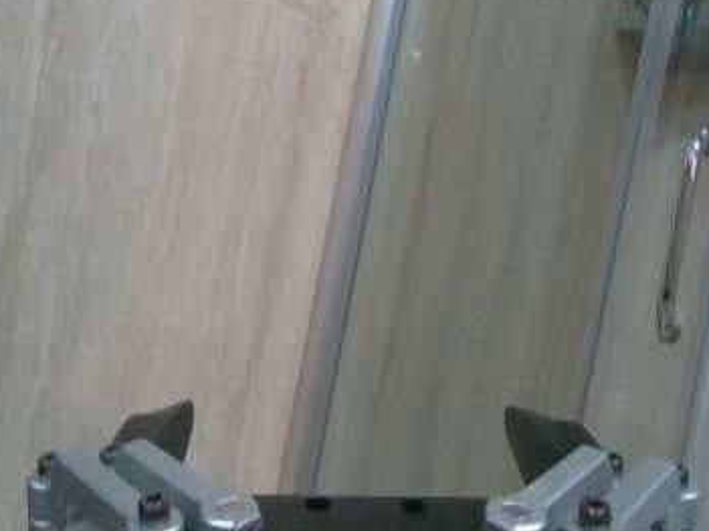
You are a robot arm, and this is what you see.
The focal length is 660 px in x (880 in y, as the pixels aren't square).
Quick one: depth of point (x=200, y=388)?
around 81.1 centimeters

distance from camera to point (x=651, y=439)?
around 64.1 centimeters

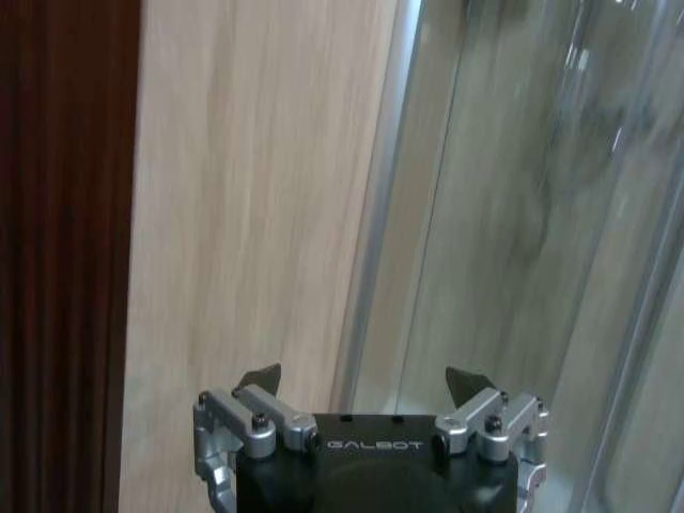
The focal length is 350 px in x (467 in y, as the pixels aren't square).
Quick one: depth of point (x=227, y=229)?
around 29.6 centimeters

distance from camera to point (x=612, y=363)?
around 54.7 centimeters

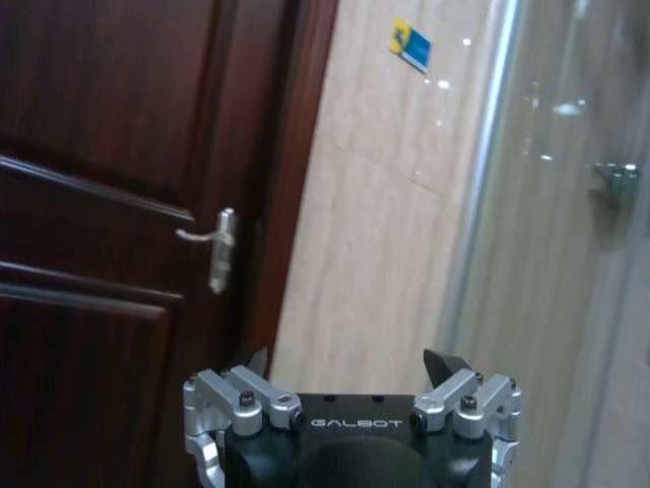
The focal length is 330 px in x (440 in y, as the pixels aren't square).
Quick one: depth of point (x=380, y=38)?
around 75.4 centimeters

distance from camera to point (x=54, y=27)?
around 56.3 centimeters

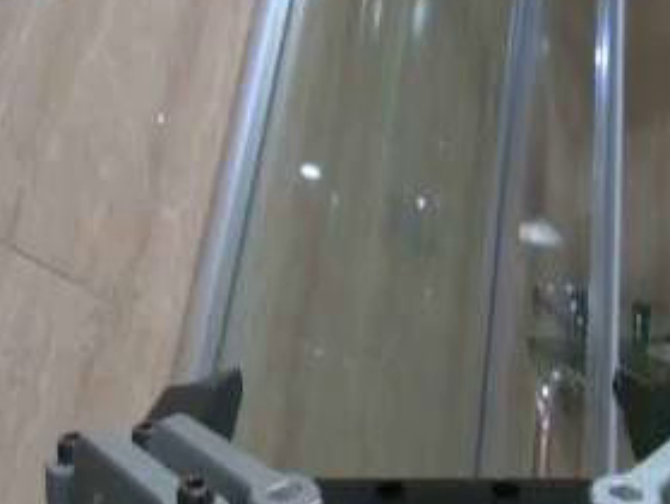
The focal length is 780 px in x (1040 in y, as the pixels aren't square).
Quick one: depth of point (x=116, y=150)?
around 81.6 centimeters

distance from camera to point (x=483, y=195)?
around 64.2 centimeters

